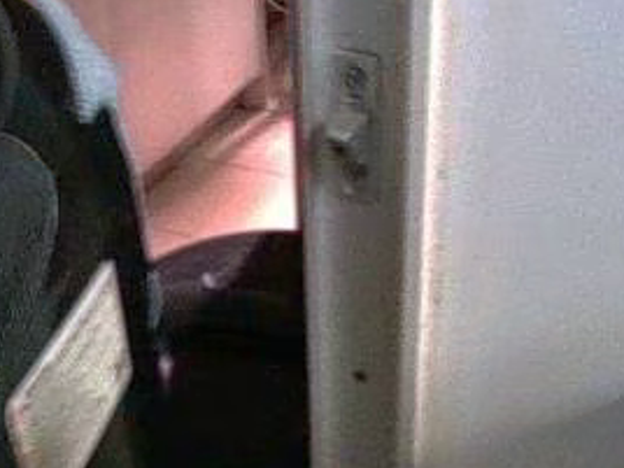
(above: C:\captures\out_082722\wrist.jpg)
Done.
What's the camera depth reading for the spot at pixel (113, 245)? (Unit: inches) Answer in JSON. {"result_in": 10.9}
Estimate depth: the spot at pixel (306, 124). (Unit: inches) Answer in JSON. {"result_in": 13.8}
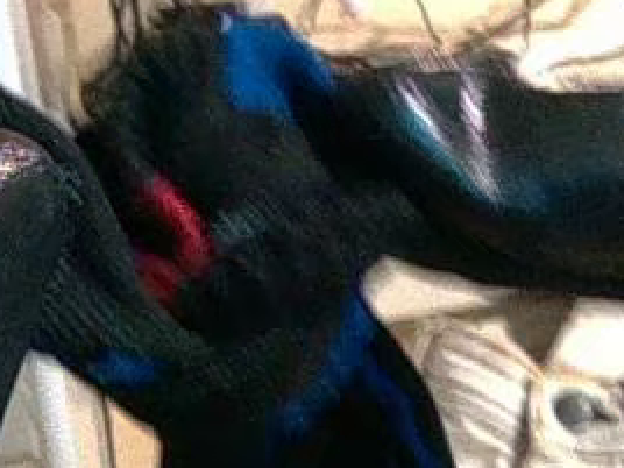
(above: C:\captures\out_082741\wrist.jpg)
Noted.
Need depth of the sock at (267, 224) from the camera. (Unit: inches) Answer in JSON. {"result_in": 4.5}
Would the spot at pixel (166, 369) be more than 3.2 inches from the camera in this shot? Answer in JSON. {"result": true}
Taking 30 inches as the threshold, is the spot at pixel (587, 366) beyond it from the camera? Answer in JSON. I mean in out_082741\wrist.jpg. {"result": false}
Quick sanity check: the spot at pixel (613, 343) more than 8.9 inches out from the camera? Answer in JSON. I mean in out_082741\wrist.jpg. {"result": true}
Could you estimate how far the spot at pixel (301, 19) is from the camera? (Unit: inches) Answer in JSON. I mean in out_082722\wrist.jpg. {"result_in": 13.1}
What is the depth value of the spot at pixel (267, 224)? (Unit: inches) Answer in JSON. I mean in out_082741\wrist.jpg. {"result_in": 4.5}
